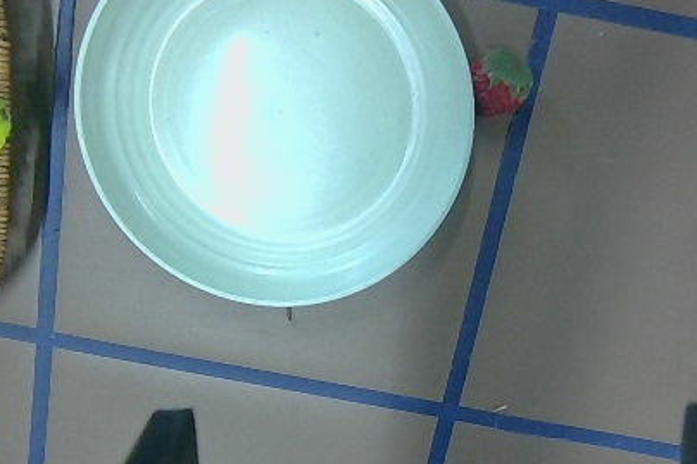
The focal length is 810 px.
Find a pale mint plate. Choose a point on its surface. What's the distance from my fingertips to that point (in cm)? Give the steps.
Where the fingertips would meet: at (437, 424), depth: about 15.9 cm
Pale mint plate: at (275, 97), depth: about 41.1 cm
Forward = object depth - fingertip depth = 41.1 - 15.9 = 25.2 cm
Right of the fingertips: about -6.4 cm
Down from the fingertips: about -10.5 cm
Straight-line distance = sqrt(forward^2 + right^2 + down^2) = sqrt(25.2^2 + (-6.4)^2 + (-10.5)^2) = 28.0 cm
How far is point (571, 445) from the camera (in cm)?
47.6
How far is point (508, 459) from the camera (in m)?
0.479
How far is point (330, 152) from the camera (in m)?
0.418
